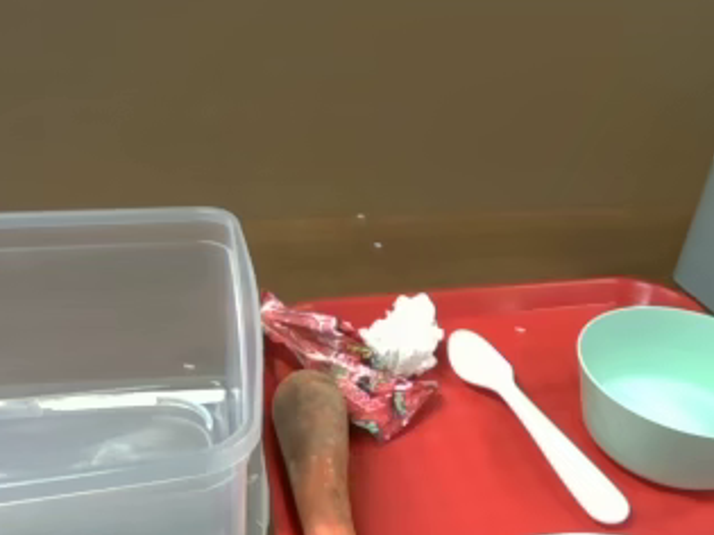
Is it more than 0.8 m from the camera to the surface at (x=146, y=425)?
No.
What's the camera's distance to the surface at (x=3, y=275)? Use meters. A rough figure will do. Digits only.
0.37
Which is the far one, the surface at (x=588, y=257) or the surface at (x=252, y=327)?
surface at (x=588, y=257)
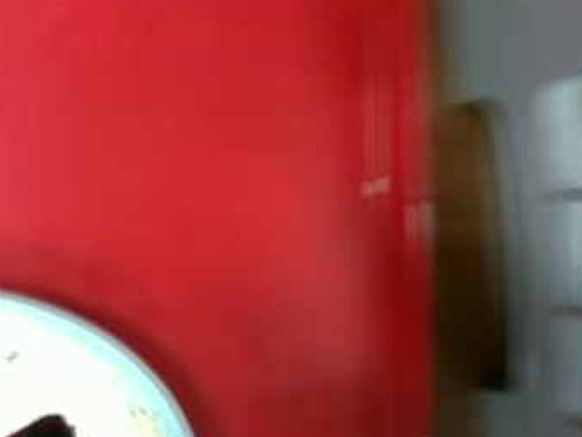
Is it more than 0.2 m from the camera to the surface at (x=360, y=261)?
Yes.
What's the camera's distance to the surface at (x=413, y=386)? Use meters. A rough figure will do. Digits only.
0.27
Which is the far one, the surface at (x=55, y=43) or the surface at (x=298, y=16)?
surface at (x=298, y=16)
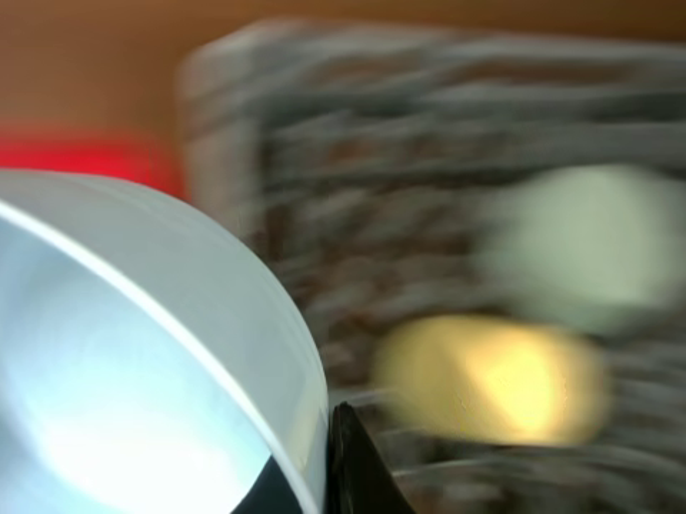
Is it more than 0.7 m from the camera to the surface at (x=513, y=94)?
No.
What's the camera's distance to the surface at (x=498, y=180)? Use meters. A rough figure will do. Digits only.
0.37
Which is the far one, the surface at (x=423, y=169) or the surface at (x=440, y=387)?
surface at (x=423, y=169)
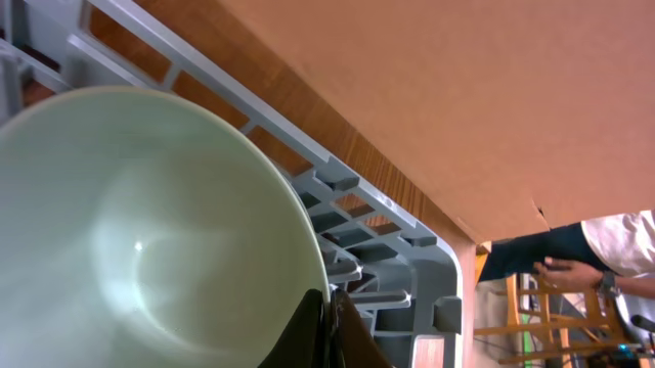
Is it more than 0.2 m from the camera to the surface at (x=388, y=222)?
Yes.
What's the camera's distance to the surface at (x=528, y=40)? Use meters. A rough figure will do. Digits only.
0.28
